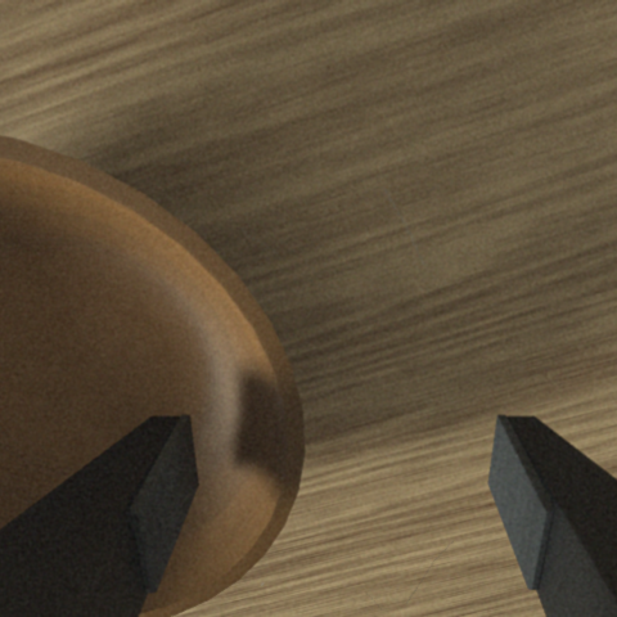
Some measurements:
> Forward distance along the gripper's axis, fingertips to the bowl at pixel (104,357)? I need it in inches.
0.4 inches forward.
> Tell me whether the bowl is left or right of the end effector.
The bowl? left.
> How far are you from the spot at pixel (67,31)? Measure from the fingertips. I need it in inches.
3.6 inches.
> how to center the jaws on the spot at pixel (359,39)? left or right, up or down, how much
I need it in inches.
Roughly 0.1 inches right and 3.0 inches up.
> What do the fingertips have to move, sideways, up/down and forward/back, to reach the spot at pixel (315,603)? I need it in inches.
0.4 inches left, 2.5 inches down and 0.6 inches forward from the fingertips.
